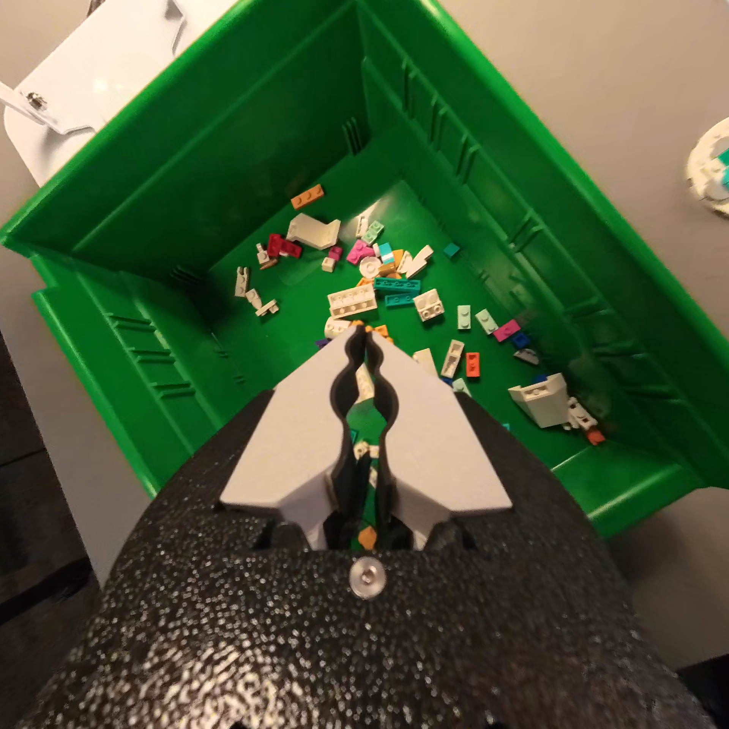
Using depth, how far is the spot at (x=60, y=649) from the orange plate seen at (x=307, y=196)?
Answer: Approximately 183.9 cm
What's the depth of the orange plate seen at (x=307, y=196) in this frame?
Answer: Approximately 22.2 cm
Of the spot at (x=719, y=456) and the large white wedge seen at (x=538, y=400), is the latter farther from the camera? Return a boolean.
Answer: True
Which is nearer in depth, the spot at (x=58, y=77) or the green bin seen at (x=197, y=158)?
Answer: The green bin seen at (x=197, y=158)
